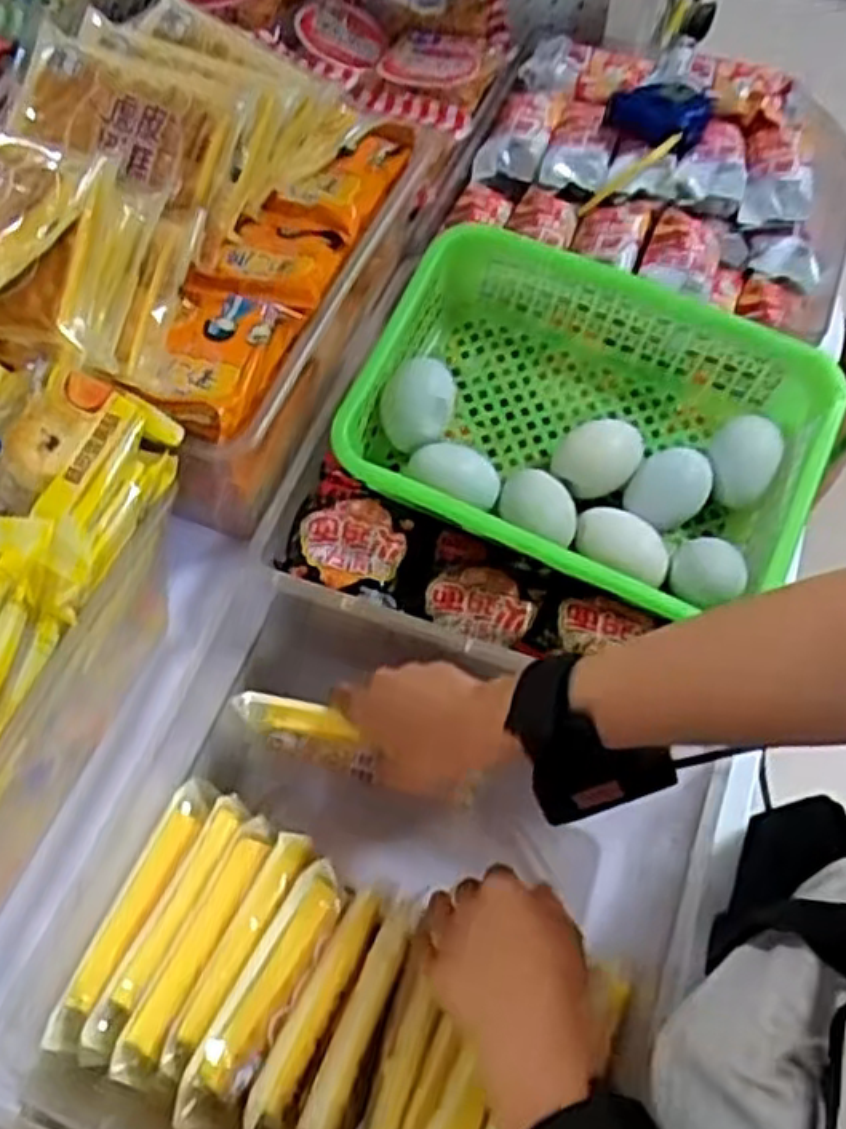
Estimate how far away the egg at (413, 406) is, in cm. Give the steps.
Edges: (411, 358), (411, 454)
True size: about 6.3 cm
Size in the image = 454 - 358 = 96 px
Focal length: about 980 px
Distance = focal length * true size / size in the image = 980 * 6.3 / 96 = 64.3 cm
